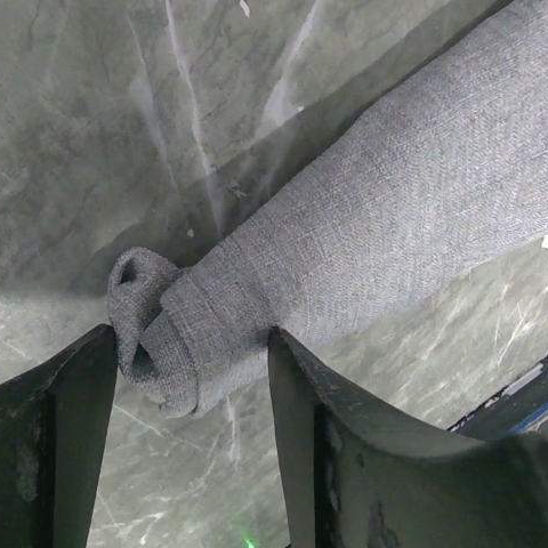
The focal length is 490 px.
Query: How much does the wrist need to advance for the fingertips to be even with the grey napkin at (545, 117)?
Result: 5.2 centimeters.
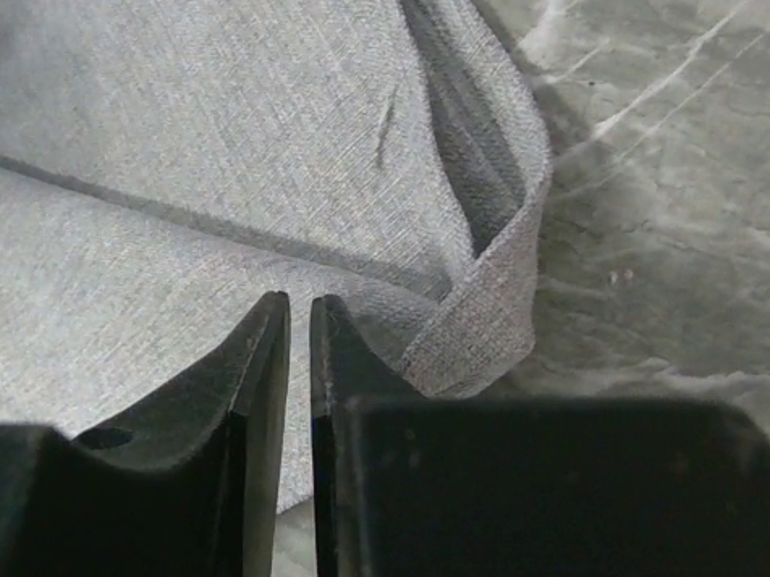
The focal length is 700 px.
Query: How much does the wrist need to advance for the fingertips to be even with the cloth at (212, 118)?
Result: 7.3 centimeters.
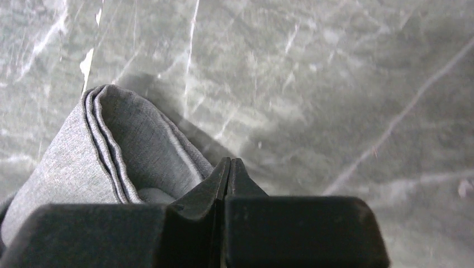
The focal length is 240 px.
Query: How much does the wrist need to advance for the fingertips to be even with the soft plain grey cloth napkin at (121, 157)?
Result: 0.7 centimeters.
